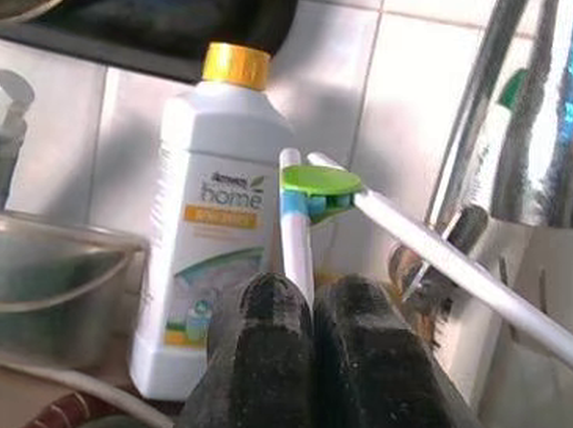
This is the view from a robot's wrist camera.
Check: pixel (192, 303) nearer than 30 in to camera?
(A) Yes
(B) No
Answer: A
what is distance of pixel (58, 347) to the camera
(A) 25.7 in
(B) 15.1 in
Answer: B
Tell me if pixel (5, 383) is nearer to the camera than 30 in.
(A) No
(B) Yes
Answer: B
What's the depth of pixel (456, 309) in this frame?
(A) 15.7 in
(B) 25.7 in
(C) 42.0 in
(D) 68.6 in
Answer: A
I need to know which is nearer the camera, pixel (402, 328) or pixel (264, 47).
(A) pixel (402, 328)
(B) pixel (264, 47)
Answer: A
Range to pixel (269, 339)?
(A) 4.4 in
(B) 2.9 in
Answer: B
